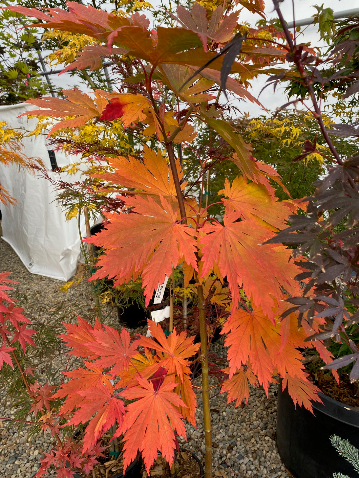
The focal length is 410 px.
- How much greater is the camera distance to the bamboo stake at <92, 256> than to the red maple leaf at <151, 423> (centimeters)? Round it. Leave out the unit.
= 46
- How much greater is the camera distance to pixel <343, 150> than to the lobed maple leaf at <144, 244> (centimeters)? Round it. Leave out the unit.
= 54
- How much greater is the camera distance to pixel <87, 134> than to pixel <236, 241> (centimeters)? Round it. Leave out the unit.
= 38
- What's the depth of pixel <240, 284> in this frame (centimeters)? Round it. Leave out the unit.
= 43
